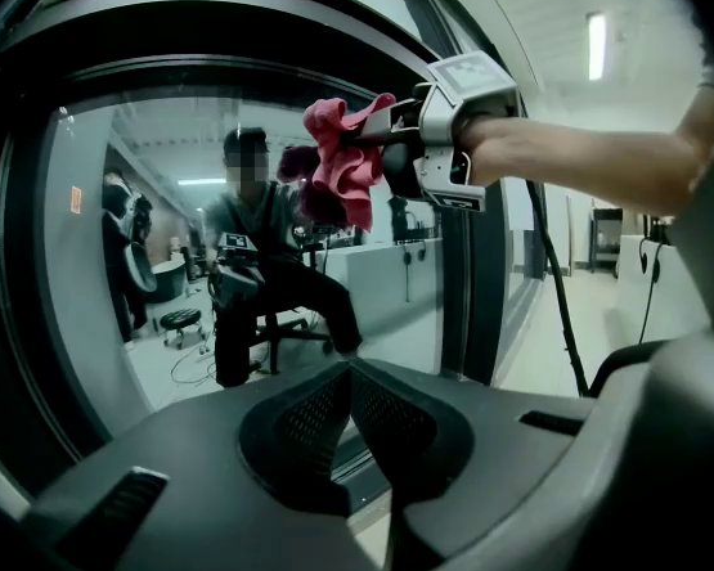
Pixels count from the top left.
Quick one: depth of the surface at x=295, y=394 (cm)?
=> 7.2 cm.
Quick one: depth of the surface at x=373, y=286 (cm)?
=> 124.0 cm.
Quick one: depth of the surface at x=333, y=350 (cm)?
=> 107.6 cm.
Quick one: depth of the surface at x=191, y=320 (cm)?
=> 112.8 cm.
